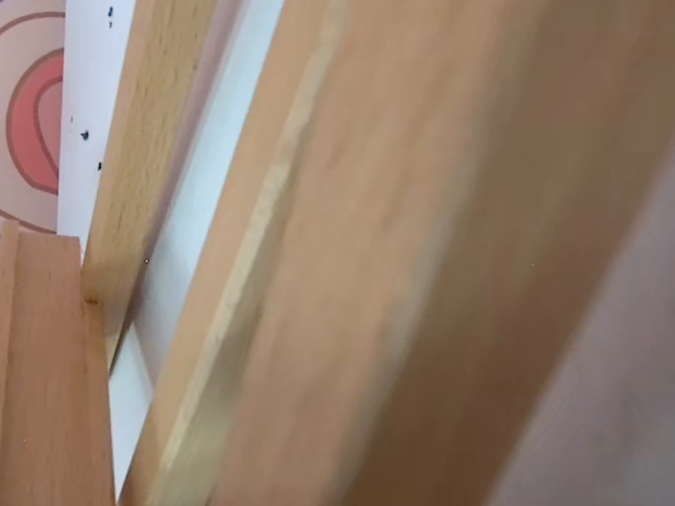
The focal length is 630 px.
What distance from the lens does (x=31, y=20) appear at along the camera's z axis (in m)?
0.39

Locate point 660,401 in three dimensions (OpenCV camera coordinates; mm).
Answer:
(30, 13, 70)

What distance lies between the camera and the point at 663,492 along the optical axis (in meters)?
0.07

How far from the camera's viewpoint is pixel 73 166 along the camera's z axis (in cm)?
30.2

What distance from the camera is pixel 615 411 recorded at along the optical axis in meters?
0.07

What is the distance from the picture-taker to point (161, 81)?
14.9 centimetres

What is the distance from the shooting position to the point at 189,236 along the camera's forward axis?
0.17m

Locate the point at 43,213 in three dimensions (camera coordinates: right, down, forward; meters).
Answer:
(-0.199, -0.024, 0.395)

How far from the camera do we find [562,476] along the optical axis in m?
0.08

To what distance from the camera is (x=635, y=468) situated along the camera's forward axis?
7.2cm

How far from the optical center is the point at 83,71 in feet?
0.95
